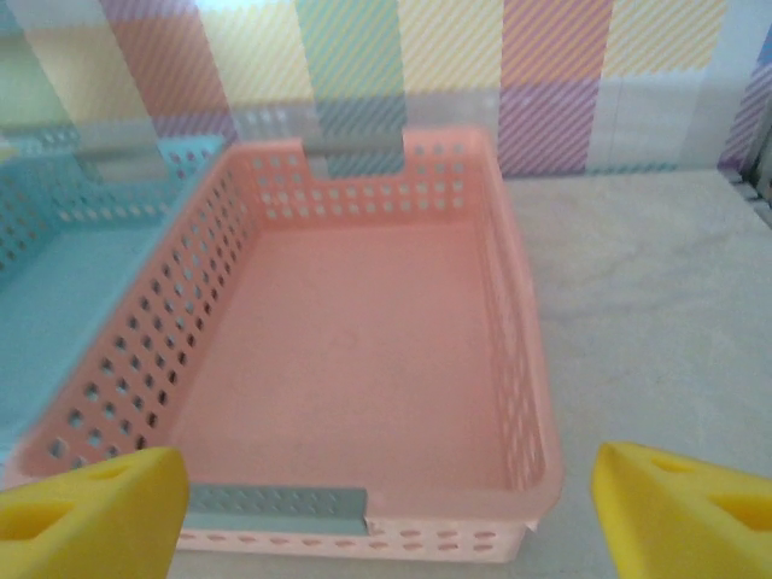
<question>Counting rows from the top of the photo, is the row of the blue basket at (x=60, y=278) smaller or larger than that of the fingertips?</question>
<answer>Smaller.</answer>
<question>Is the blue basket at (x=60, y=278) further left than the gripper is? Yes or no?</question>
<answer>Yes.</answer>
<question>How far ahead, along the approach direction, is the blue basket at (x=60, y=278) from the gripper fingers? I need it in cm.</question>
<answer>30.3</answer>
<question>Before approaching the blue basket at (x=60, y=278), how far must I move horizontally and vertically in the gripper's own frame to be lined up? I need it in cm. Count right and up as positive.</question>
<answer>(-28.2, -9.8)</answer>
